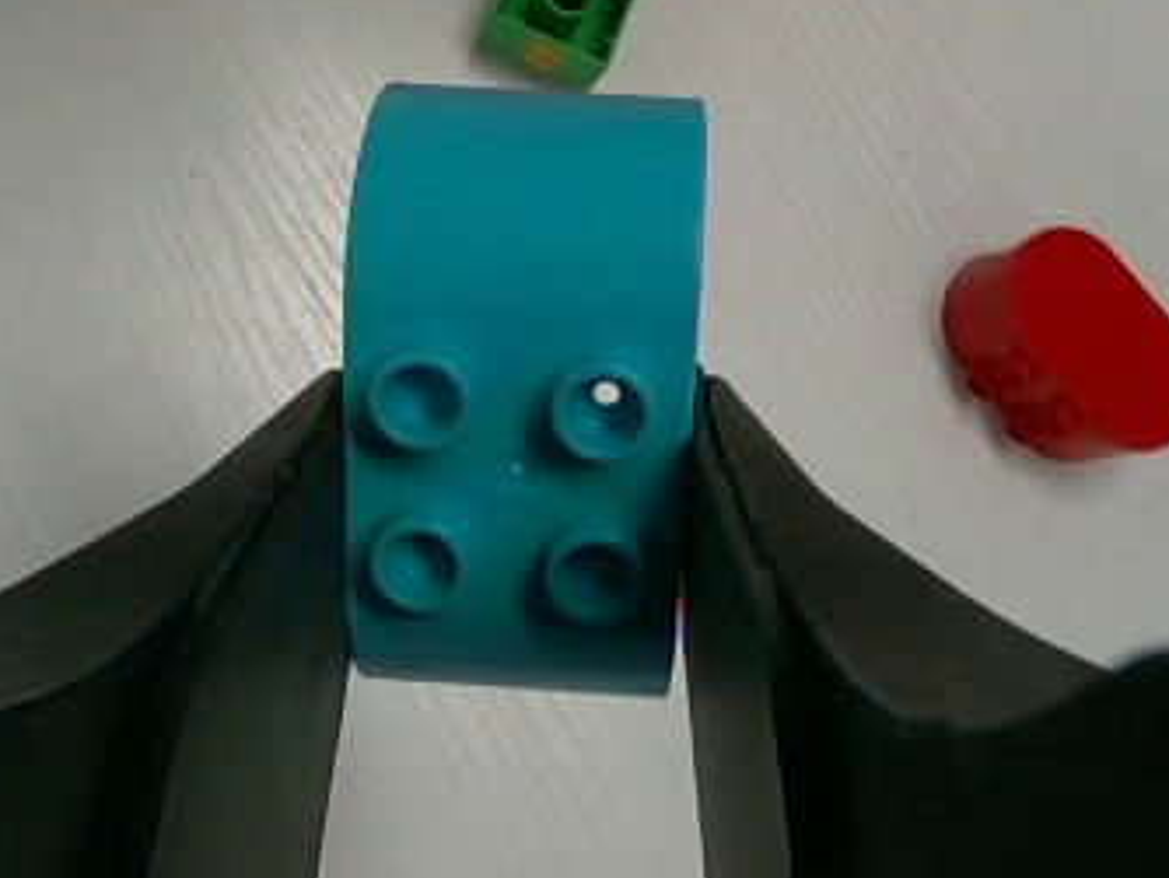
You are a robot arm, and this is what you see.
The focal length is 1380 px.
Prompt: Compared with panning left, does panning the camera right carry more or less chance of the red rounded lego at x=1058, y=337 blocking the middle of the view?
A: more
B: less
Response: A

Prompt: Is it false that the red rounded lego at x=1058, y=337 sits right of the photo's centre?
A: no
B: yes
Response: A

